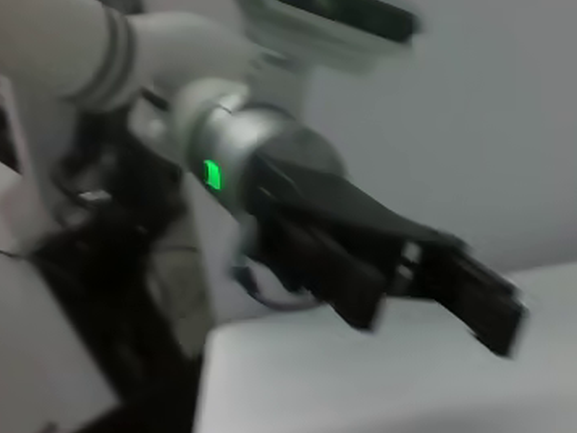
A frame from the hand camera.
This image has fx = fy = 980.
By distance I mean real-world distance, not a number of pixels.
What's the distance between point x=377, y=88 and point x=560, y=138? No need to be exact.
18 centimetres
Point x=131, y=417 is how far from the camera? No need to be exact.
85 centimetres
I need to know which of point x=576, y=427 and point x=147, y=356 is farther from the camera.
point x=147, y=356
I want to know how far point x=571, y=406 is from point x=131, y=417. No need to be exact.
40 centimetres
